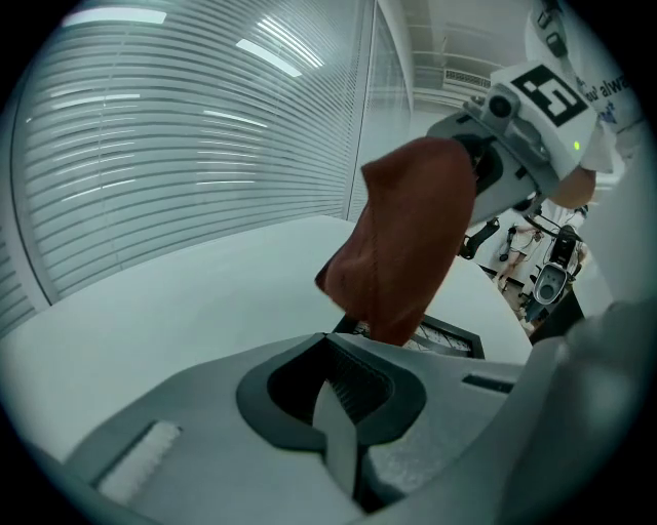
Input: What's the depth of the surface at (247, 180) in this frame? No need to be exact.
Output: Around 13 in.
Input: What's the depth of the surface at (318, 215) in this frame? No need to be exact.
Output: Around 24 in.
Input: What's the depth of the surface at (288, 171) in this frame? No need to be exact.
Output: Around 17 in.
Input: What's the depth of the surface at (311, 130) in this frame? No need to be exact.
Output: Around 17 in.
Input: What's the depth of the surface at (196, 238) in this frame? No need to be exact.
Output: Around 10 in.
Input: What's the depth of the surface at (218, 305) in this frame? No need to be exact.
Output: Around 6 in.
